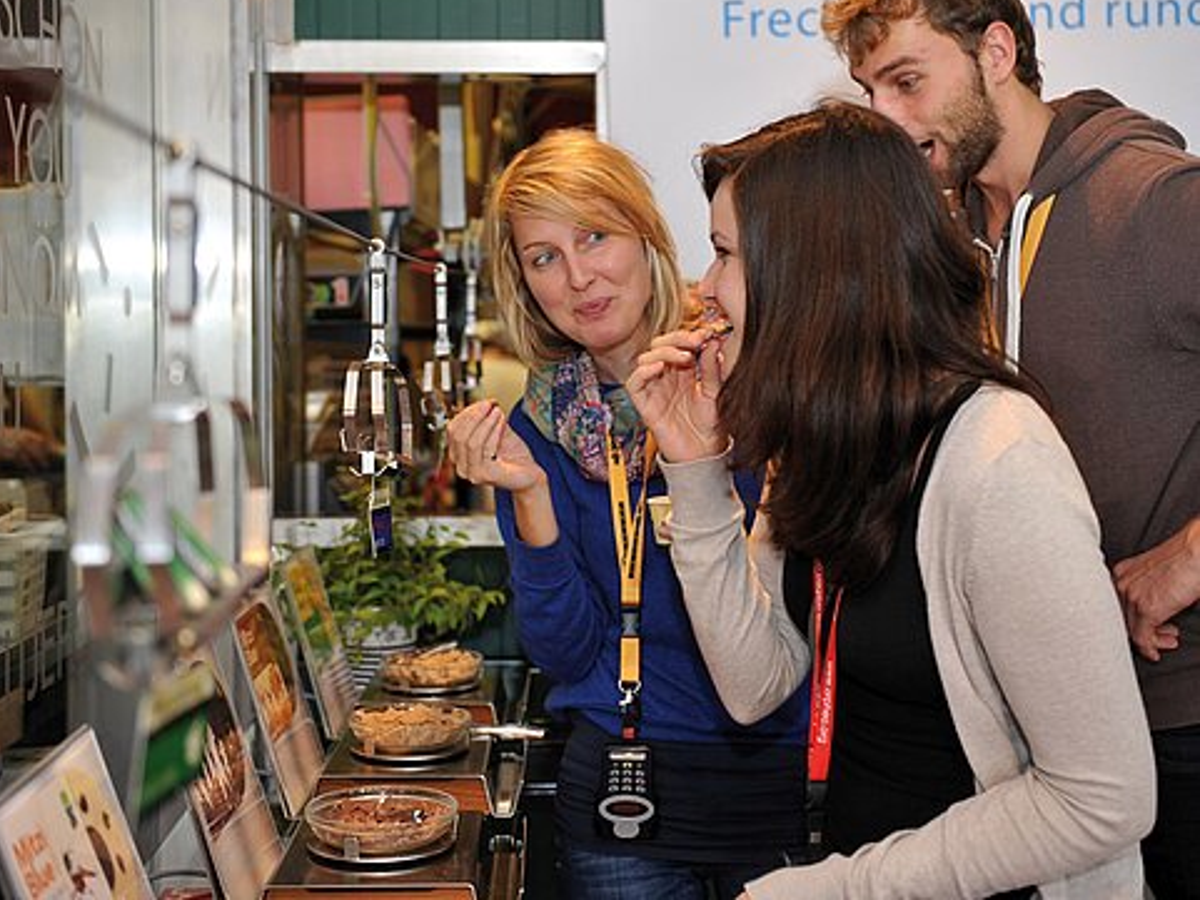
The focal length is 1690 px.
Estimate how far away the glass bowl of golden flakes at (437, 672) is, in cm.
339.1
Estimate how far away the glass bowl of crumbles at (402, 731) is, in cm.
274.2
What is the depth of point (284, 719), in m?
2.459
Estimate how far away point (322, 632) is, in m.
2.955
